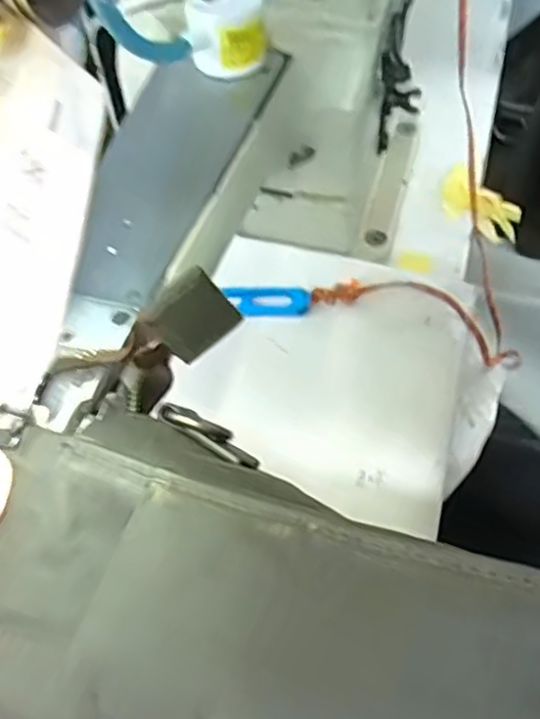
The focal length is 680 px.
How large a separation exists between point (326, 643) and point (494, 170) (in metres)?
0.57

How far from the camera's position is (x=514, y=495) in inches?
18.13

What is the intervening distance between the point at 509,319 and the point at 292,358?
40.1 cm

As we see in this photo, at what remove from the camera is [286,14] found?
34.3 cm

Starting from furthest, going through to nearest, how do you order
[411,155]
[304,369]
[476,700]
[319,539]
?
[411,155]
[304,369]
[319,539]
[476,700]

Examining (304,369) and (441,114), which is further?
(441,114)

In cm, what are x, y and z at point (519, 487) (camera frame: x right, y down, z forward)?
(17.4, 8.9, 46.5)

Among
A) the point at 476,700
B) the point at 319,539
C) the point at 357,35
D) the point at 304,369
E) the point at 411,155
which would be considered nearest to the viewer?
the point at 476,700

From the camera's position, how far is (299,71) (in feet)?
1.13

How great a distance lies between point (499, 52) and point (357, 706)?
1.973ft

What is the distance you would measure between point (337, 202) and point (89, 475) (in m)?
0.27

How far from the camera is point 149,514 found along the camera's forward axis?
0.18m

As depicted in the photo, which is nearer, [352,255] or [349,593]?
[349,593]

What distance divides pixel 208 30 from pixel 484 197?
26.8 centimetres

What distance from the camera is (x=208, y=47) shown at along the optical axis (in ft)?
1.02

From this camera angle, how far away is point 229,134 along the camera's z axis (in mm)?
304

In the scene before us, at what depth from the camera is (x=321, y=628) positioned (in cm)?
15.5

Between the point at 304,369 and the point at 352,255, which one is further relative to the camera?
the point at 352,255

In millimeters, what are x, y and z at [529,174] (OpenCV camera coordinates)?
(237, -169, 608)

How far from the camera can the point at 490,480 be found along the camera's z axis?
466mm

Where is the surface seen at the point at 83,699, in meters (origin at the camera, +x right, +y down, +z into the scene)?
(-0.045, 0.082, 0.166)

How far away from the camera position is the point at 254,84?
329 millimetres
